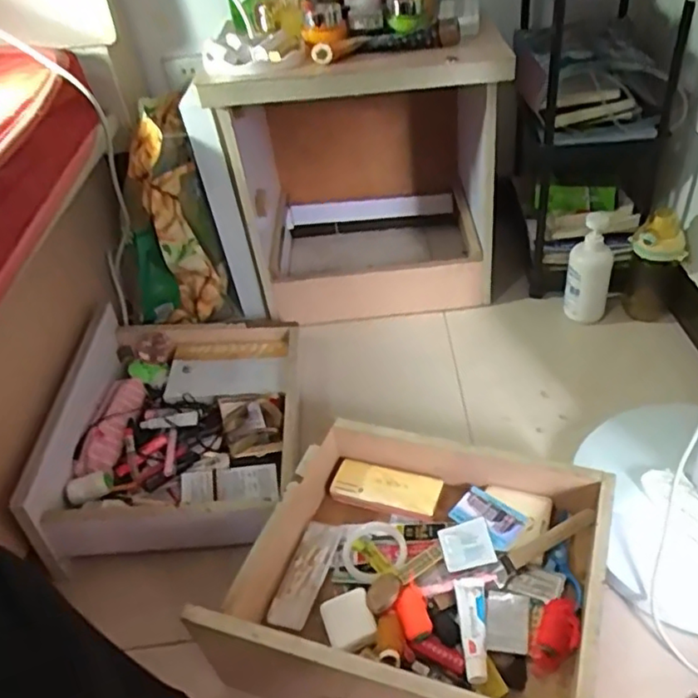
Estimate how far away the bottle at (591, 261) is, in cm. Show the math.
Edges: (599, 211), (580, 323)
Physical span: about 19.9 cm
Apparent span = sqrt((599 - 580)^2 + (323 - 211)^2) = 114 px
Focal length: about 620 px
Distance from the camera = focal length * physical span / apparent span = 620 * 19.9 / 114 = 108.2 cm
